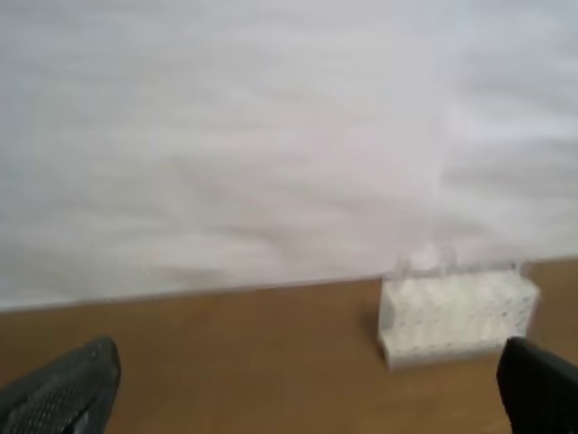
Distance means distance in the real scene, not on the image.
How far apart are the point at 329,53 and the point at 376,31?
0.06 meters

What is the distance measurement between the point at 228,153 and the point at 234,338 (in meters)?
0.25

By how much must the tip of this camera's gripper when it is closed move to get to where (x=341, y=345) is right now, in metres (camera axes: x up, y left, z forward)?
(-0.132, -0.064, 0.411)

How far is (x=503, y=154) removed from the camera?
22.46 inches

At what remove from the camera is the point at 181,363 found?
0.49 meters

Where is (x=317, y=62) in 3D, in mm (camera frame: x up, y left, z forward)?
(195, -36, 490)

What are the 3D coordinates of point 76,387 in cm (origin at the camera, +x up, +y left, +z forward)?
(-3.6, 4.5, 8.4)

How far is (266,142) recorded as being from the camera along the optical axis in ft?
1.73

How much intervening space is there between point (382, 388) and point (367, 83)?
0.38 meters

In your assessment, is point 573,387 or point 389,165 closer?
point 573,387

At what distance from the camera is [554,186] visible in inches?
23.76

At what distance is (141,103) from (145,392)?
0.34 m

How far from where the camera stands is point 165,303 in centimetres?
59.6

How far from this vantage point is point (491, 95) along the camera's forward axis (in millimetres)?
531

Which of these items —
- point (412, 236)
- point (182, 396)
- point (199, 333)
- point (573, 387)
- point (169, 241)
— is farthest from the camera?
point (412, 236)

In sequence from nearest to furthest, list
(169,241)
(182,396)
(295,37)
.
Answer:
1. (182,396)
2. (295,37)
3. (169,241)

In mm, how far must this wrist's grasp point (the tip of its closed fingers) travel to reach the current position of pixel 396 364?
421

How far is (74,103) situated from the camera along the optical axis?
1.584ft

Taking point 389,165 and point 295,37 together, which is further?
point 389,165

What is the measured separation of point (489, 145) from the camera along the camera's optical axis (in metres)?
0.56

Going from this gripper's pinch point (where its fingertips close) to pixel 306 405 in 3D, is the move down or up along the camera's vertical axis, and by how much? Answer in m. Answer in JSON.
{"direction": "down", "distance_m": 0.172}

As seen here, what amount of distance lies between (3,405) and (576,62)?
2.245ft

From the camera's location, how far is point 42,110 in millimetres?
483

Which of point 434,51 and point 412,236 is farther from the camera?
point 412,236

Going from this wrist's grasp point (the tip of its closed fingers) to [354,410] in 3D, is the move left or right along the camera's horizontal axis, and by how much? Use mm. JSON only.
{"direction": "right", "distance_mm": 67}

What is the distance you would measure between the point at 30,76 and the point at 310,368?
1.568 feet

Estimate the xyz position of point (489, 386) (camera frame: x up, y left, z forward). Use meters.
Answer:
(-0.196, -0.232, 0.438)
